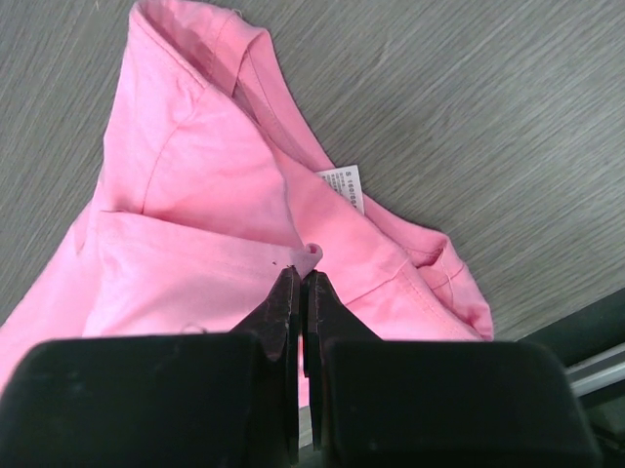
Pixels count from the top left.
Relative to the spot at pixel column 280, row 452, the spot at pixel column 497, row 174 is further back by 0.137 m.
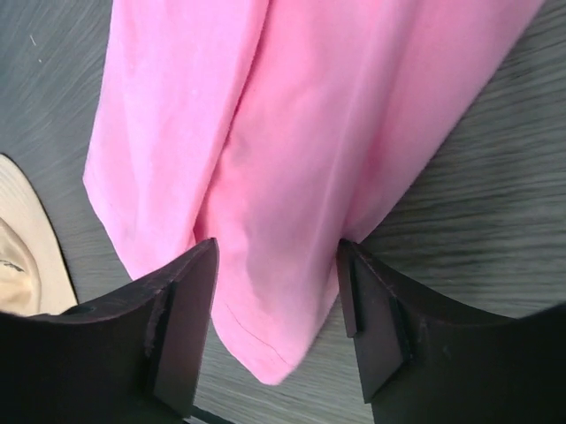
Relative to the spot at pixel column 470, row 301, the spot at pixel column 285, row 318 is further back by 0.040 m.
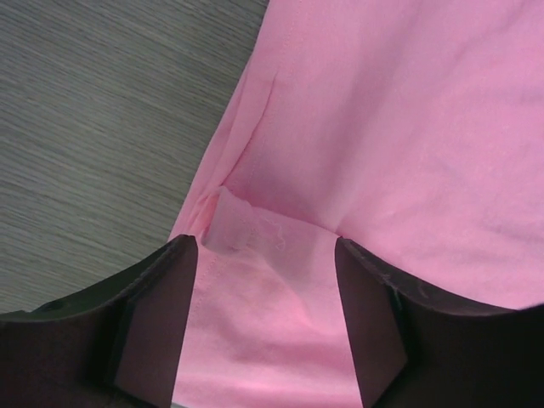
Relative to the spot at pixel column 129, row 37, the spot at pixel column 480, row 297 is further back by 0.044 m.
